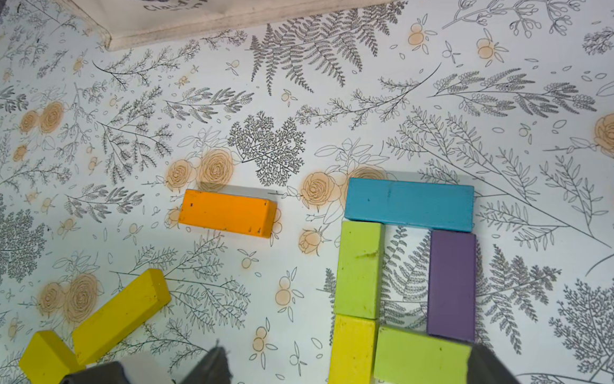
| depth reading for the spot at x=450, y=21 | 27.5 cm. |
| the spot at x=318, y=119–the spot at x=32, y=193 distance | 34.7 cm. |
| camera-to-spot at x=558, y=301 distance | 20.9 cm. |
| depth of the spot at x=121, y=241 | 36.6 cm. |
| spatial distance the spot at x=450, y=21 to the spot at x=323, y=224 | 18.7 cm. |
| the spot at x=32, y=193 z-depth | 43.7 cm. |
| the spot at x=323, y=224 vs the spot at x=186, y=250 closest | The spot at x=323, y=224. |
